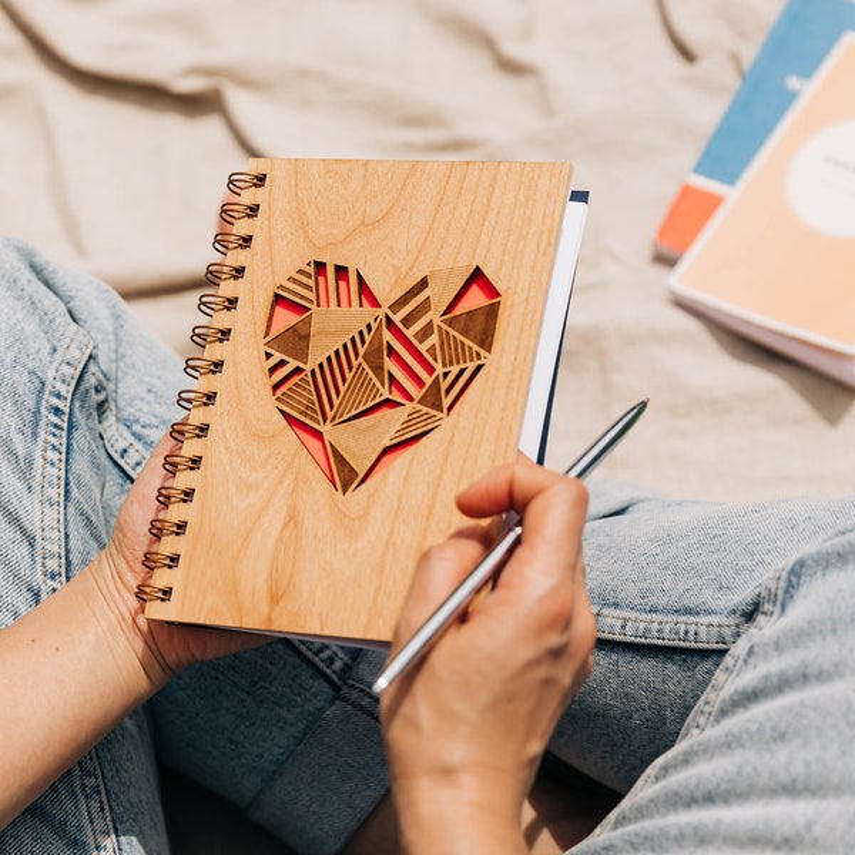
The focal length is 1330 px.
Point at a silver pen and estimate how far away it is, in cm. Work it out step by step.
Location: (496, 557)
Endpoints: (374, 691), (644, 401)
Size in the image = sqrt((644 - 374)**2 + (691 - 401)**2) = 396 px
True size ~ 13.7 cm
Depth = focal length * true size / size in the image = 1330 * 13.7 / 396 = 46.0 cm
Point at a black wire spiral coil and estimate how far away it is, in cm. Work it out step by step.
Location: (201, 369)
Endpoints: (150, 600), (248, 173)
Size in the image = sqrt((248 - 150)**2 + (600 - 173)**2) = 438 px
True size ~ 17.5 cm
Depth = focal length * true size / size in the image = 1330 * 17.5 / 438 = 53.1 cm
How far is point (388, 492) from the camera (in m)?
0.493
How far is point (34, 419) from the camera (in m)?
0.572
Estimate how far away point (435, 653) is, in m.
0.453
